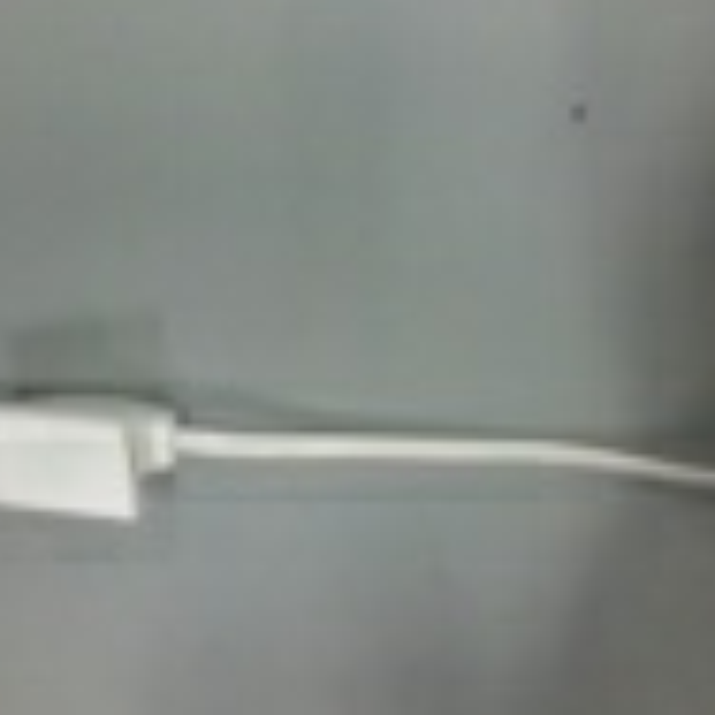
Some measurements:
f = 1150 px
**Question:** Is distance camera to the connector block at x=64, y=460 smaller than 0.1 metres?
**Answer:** no

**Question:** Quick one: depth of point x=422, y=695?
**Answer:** 0.380 metres

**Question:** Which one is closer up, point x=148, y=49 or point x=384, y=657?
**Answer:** point x=148, y=49

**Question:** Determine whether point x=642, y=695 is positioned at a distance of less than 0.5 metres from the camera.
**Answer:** yes

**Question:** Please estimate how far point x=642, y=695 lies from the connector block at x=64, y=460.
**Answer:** 0.204 metres

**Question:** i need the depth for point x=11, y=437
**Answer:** 0.318 metres

